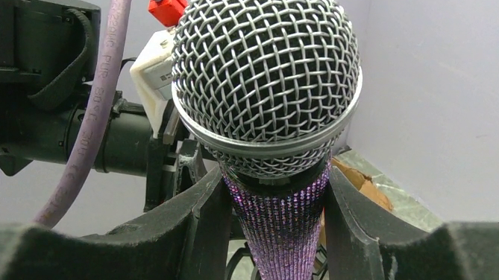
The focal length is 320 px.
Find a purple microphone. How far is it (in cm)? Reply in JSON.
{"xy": [267, 62], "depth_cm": 7.3}
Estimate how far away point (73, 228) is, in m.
0.574
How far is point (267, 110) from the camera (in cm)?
7.5
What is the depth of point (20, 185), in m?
0.488
